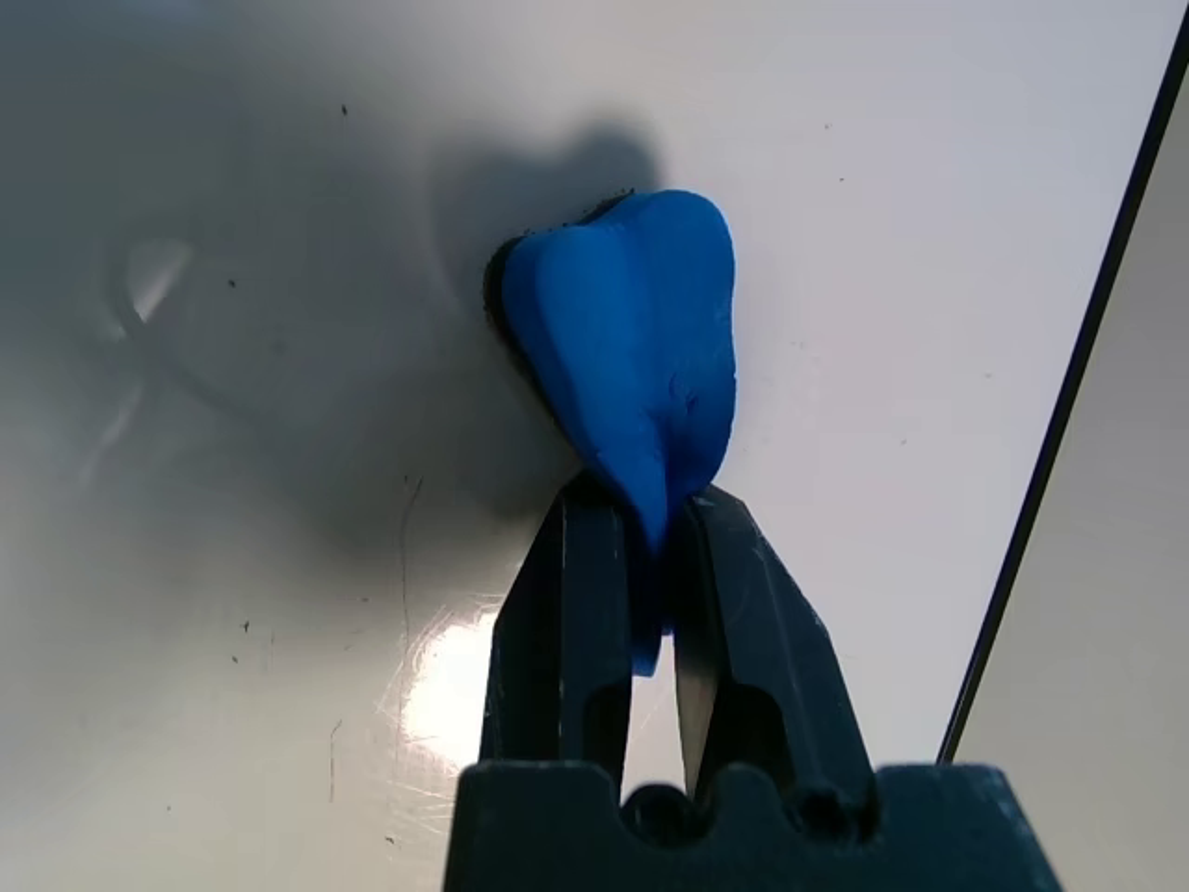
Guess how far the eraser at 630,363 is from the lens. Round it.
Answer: 11 cm.
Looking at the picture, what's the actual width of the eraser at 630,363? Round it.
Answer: Close to 3 cm.
